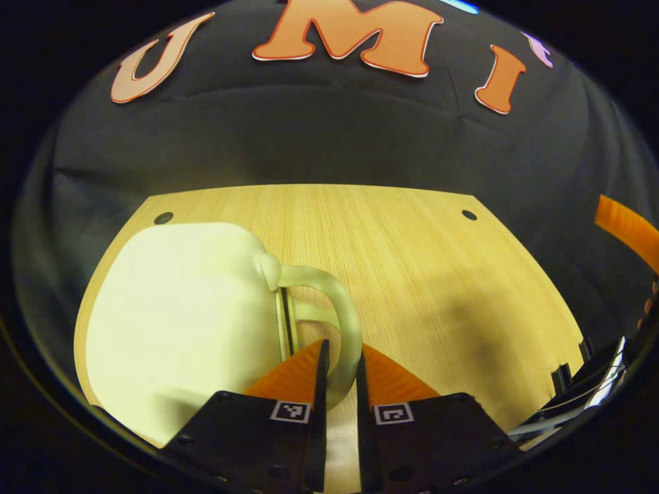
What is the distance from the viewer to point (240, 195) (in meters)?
0.48

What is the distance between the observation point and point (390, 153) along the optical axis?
0.50 meters

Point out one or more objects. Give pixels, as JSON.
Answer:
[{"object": "handle", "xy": [333, 322]}]

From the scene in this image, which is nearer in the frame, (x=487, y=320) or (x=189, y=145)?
(x=487, y=320)

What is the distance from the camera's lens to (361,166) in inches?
20.52

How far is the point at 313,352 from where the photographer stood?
0.410ft

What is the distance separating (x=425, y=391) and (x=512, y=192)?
2.698 ft

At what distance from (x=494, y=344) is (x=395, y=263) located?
224 millimetres

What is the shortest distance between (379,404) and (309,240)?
0.32 m

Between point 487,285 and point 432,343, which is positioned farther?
point 487,285

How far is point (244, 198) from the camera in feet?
1.53

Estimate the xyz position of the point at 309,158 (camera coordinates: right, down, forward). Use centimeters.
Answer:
(-5.1, -24.2, 48.9)

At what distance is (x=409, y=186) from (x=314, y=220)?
337mm

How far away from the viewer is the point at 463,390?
0.18 metres

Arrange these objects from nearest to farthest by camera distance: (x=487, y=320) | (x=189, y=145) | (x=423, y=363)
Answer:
1. (x=423, y=363)
2. (x=487, y=320)
3. (x=189, y=145)

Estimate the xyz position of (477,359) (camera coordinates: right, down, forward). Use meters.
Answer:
(0.199, 0.174, 0.211)

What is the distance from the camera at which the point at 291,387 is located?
0.275 feet

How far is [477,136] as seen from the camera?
1.449ft
